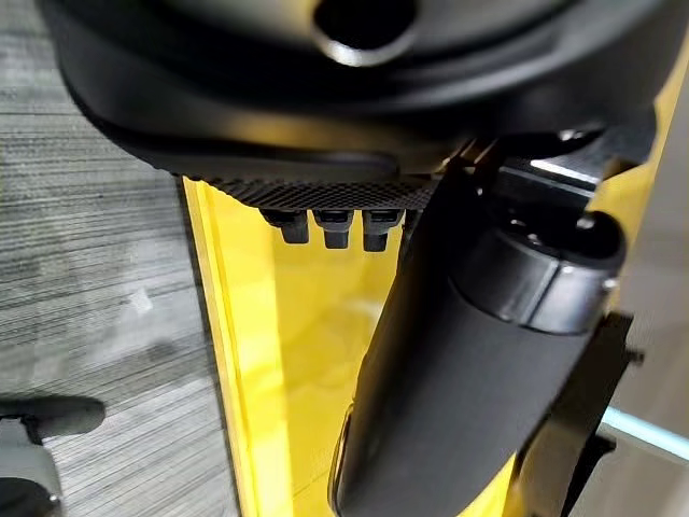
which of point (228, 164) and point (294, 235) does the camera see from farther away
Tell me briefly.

Checking point (228, 164) against point (294, 235), the farther from the camera turns out to be point (294, 235).

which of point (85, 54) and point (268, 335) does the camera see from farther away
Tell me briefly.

Checking point (85, 54) against point (268, 335), the farther from the camera turns out to be point (268, 335).

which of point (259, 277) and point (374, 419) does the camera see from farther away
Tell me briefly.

Checking point (259, 277) against point (374, 419), the farther from the camera turns out to be point (259, 277).

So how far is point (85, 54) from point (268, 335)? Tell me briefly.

The actual distance between point (85, 54) and point (268, 335) is close to 19.1 inches.

